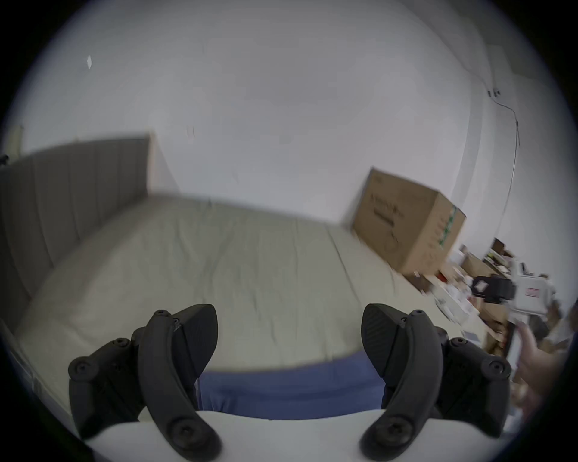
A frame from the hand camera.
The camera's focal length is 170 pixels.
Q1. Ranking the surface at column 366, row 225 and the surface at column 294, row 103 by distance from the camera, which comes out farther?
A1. the surface at column 366, row 225

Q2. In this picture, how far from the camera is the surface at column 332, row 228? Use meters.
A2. around 1.225 meters

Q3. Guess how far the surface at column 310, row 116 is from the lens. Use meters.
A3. around 0.910 meters

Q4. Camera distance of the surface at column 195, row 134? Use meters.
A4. around 0.824 meters

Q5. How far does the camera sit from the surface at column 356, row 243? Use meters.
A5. around 1.082 meters

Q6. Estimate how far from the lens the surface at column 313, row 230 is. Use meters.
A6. around 1.064 meters

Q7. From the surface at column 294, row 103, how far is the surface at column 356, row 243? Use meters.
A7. around 0.984 meters

